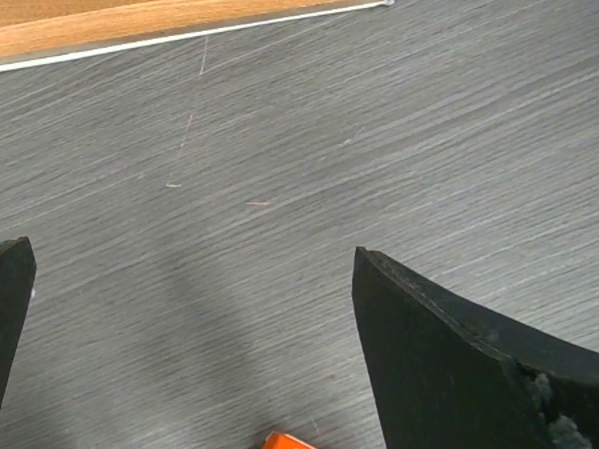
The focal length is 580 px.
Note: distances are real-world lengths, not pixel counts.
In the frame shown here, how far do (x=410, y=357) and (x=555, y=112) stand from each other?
26.1cm

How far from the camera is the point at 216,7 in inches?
12.73

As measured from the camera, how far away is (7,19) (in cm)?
31.3

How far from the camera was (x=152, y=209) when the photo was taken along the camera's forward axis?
30.8 centimetres

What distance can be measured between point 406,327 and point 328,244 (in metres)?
0.193

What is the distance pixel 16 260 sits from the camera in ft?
0.432

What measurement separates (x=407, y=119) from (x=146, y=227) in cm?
15.5

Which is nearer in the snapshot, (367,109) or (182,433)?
(182,433)

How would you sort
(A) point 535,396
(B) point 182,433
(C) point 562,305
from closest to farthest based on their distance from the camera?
(A) point 535,396, (B) point 182,433, (C) point 562,305

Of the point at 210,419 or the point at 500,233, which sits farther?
the point at 500,233

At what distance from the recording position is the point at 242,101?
0.324m

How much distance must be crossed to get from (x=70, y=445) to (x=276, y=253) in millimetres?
144

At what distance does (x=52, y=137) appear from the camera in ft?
1.027

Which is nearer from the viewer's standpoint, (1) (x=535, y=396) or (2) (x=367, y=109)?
(1) (x=535, y=396)

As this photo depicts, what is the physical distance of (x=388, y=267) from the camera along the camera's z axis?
13.2cm

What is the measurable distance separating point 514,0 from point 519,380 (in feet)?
1.046

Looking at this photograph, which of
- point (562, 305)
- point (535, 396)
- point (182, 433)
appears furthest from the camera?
point (562, 305)

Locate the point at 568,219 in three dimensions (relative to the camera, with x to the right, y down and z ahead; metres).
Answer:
(0.135, -0.003, 0.322)

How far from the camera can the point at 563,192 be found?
0.325 m

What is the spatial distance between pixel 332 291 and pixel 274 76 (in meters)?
0.125

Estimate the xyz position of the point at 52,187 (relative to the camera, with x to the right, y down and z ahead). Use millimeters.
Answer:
(-139, -21, 307)

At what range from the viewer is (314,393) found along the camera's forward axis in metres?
0.295

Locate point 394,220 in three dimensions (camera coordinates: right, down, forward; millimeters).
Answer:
(48, -3, 316)
